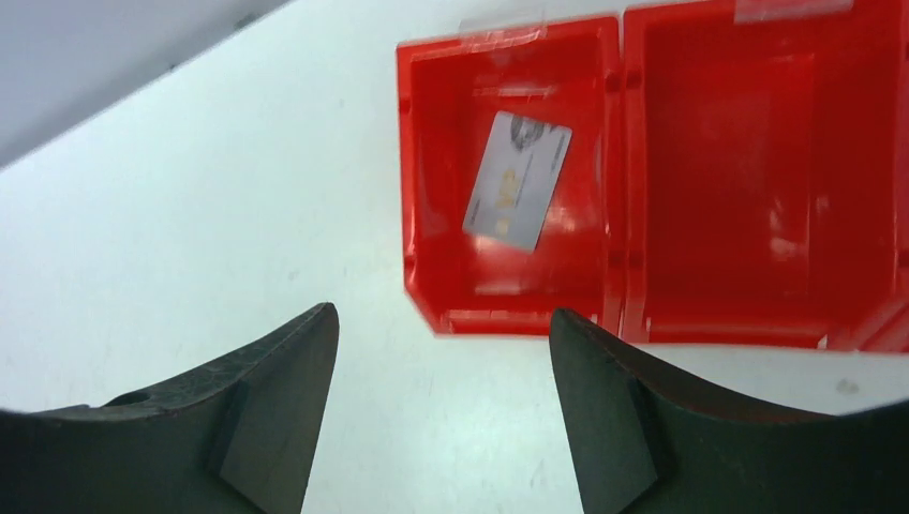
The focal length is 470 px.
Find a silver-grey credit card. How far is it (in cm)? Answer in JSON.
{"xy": [517, 180], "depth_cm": 32.0}
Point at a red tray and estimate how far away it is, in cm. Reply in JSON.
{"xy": [616, 193], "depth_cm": 23.5}
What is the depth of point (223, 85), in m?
0.39
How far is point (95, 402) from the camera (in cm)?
46.7
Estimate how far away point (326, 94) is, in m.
0.36
